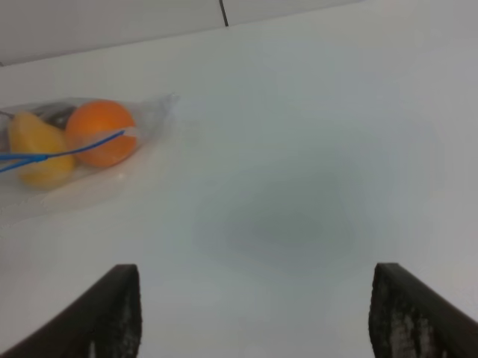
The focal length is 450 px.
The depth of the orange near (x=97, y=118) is 49.5 centimetres.
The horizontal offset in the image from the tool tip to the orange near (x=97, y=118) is 15.6 centimetres left.
